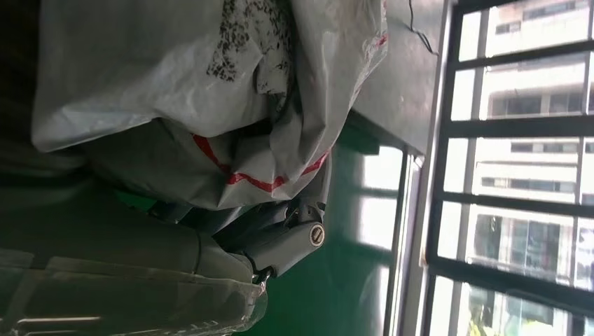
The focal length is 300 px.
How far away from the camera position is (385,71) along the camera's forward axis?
1.493ft

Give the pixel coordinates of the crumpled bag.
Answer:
(211, 92)
